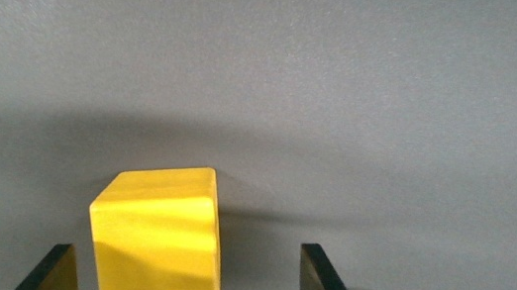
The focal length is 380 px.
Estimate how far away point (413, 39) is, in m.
0.190
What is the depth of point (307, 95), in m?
0.194
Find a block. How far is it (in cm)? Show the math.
Pixel: (155, 217)
Edge pixels: (94, 245), (219, 239)
Size in the image = √((219 − 94)² + (245 − 239)²) = 125 px
True size ≈ 4.9 cm
Distance from the camera = focal length × true size ÷ size in the image = 380 × 4.9 ÷ 125 = 14.9 cm
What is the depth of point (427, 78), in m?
0.193
